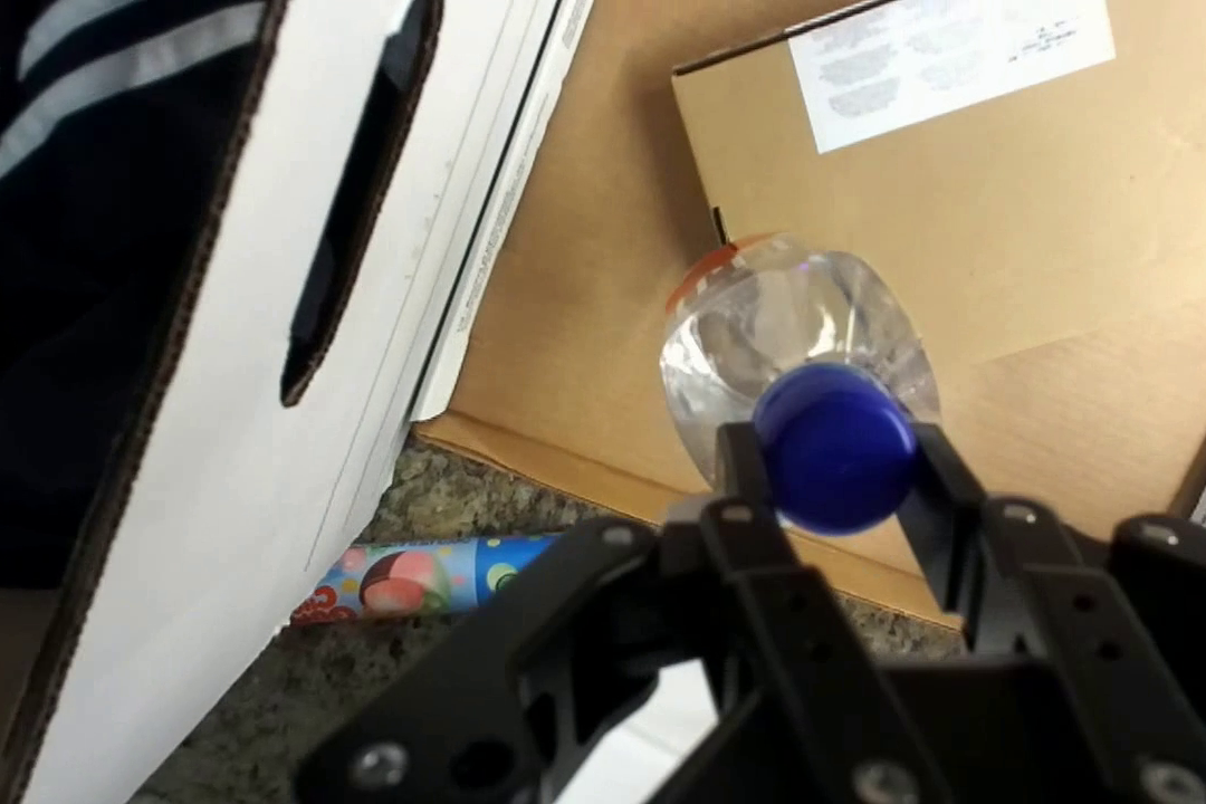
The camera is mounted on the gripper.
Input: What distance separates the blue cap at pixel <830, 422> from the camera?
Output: 14.6 centimeters
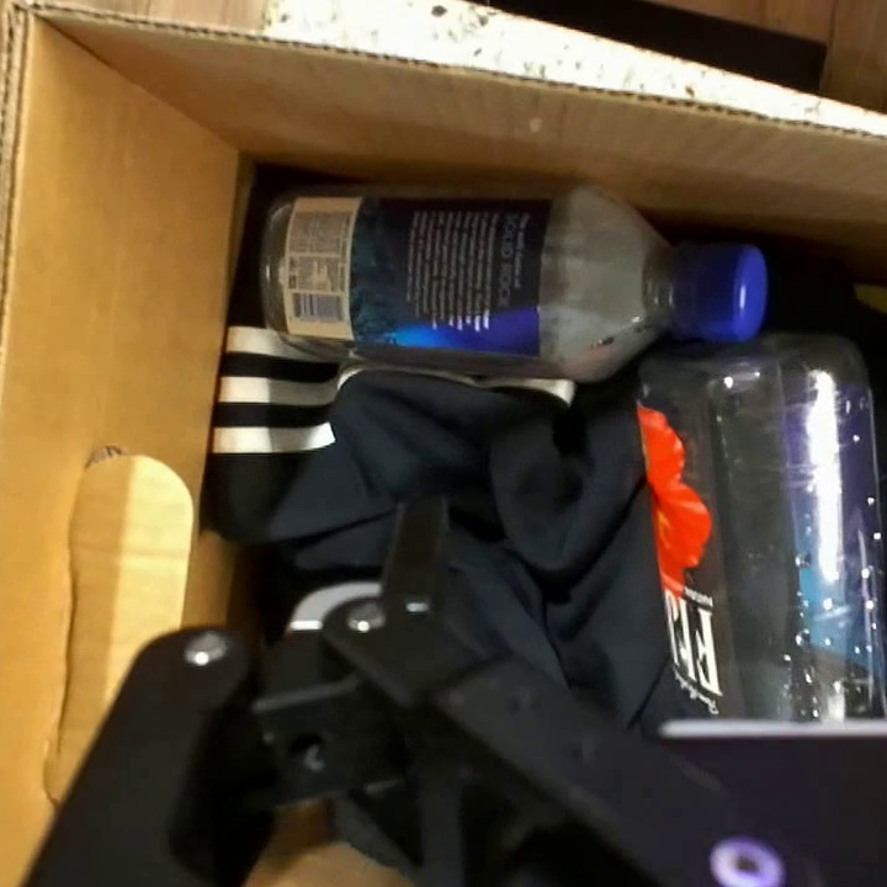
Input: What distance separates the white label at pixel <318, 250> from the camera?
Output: 31.6 centimeters
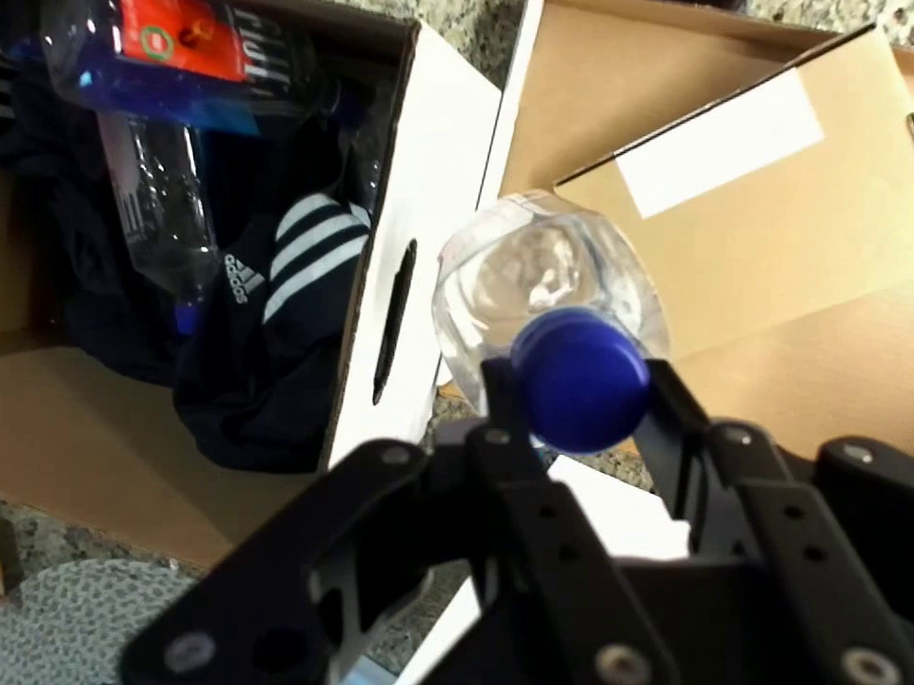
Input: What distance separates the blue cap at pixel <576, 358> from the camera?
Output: 14.8 centimeters
